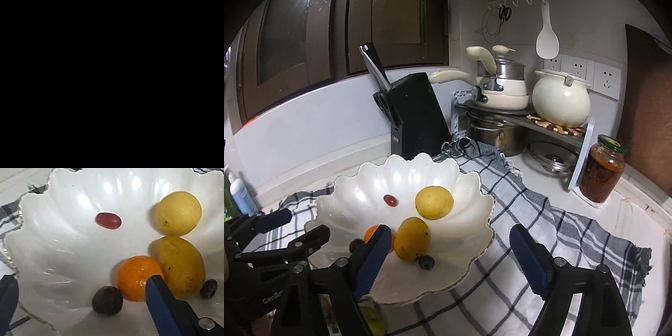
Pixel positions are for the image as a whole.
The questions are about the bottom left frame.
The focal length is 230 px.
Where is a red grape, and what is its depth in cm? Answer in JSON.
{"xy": [108, 220], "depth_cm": 28.9}
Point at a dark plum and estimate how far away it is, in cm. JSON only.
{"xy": [106, 299], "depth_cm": 20.1}
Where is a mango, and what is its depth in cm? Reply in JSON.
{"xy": [181, 266], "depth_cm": 20.4}
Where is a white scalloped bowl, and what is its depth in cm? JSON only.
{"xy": [69, 204], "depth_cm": 29.6}
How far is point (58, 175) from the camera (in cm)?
29.1
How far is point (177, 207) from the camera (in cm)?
24.9
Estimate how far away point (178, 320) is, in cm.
7.5
